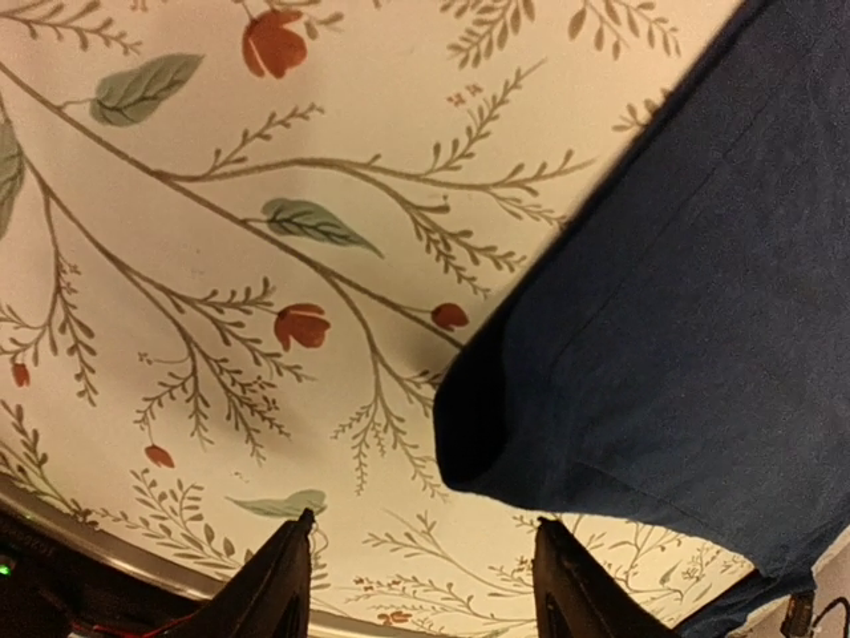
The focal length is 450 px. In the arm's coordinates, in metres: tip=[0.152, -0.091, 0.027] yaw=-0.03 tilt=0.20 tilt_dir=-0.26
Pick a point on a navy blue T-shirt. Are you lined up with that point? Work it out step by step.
Navy blue T-shirt: at (656, 379)
Spot straight below the gripper: (402, 459)
Offset right in the image ≈ 0.075 m
Offset up in the image ≈ 0.015 m
Image right, in the arm's axes = (cos(yaw), sin(yaw)) = (cos(-0.03), sin(-0.03)) = (1.000, -0.030)
Image up, in the arm's axes = (-sin(yaw), cos(yaw)) = (0.030, 1.000)
Move = offset right × image right + offset up × image up = 0.075 × (1.000, -0.030) + 0.015 × (0.030, 1.000) = (0.075, 0.013) m
Target = tip + move = (0.152, -0.091) + (0.075, 0.013) = (0.227, -0.078) m
Distance to move = √(0.075² + 0.013²) = 0.076 m
Lined up (within 0.02 m)? 0.076 ≥ 0.02, so no
